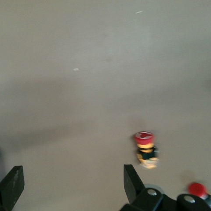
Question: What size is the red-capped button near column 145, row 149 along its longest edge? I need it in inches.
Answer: 3 inches

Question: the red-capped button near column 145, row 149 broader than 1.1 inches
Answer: Yes

